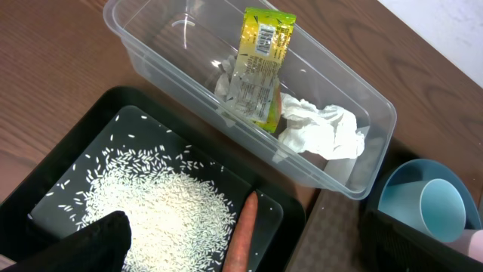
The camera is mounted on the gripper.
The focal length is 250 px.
The white tissue at pixel (319,132) is at a depth of 304 mm.
Laterally, the white tissue at pixel (319,132) lies away from the gripper tips by 95 mm right.
